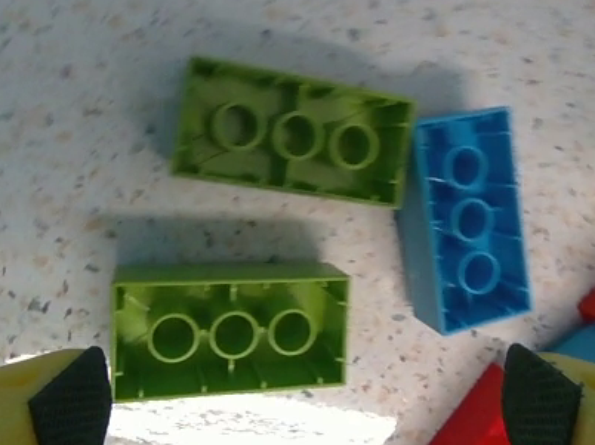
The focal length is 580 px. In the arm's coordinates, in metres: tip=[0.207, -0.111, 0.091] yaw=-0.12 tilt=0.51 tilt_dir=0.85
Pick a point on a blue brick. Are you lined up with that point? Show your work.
Blue brick: pixel (465, 218)
Spot straight below the gripper: (234, 282)
Error right in the picture ≈ 0.072 m
Error up in the picture ≈ 0.015 m
Picture right, in the arm's axes = (cos(yaw), sin(yaw)) = (cos(-0.12), sin(-0.12)) = (0.993, -0.120)
Picture up, in the arm's axes = (-sin(yaw), cos(yaw)) = (0.120, 0.993)
Move = error right * picture right + error up * picture up = 0.072 * (0.993, -0.120) + 0.015 * (0.120, 0.993) = (0.073, 0.006) m
Goal = tip + move = (0.207, -0.111) + (0.073, 0.006) = (0.280, -0.105) m
Length of the move = sqrt(0.073^2 + 0.006^2) = 0.073 m
Lined up (within 0.02 m)? 0.073 >= 0.02, so no
